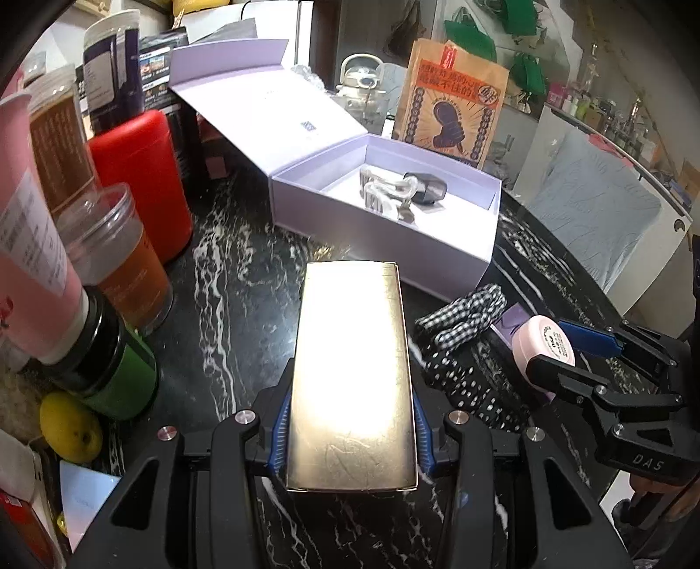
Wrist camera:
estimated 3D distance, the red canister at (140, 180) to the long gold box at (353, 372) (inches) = 9.0
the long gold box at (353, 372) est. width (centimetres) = 4.3
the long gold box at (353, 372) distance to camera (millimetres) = 95
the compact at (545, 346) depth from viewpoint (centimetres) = 12.4
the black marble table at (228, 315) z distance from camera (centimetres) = 20.4
